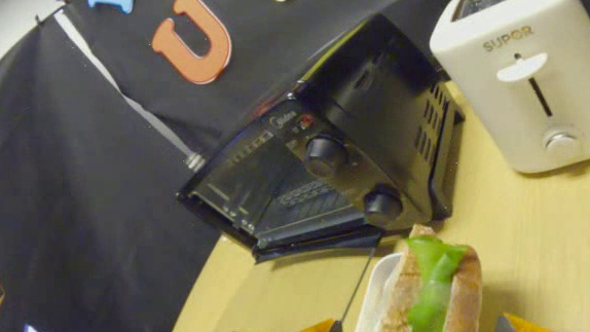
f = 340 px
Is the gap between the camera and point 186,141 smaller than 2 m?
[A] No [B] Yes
B
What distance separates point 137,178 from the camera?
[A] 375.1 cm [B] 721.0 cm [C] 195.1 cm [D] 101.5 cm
D
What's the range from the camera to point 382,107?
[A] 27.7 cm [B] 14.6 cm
A
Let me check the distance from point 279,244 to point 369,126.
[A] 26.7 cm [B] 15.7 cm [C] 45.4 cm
A
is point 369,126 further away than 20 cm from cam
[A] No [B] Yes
B
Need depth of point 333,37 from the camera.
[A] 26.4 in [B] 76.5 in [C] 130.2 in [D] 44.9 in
A
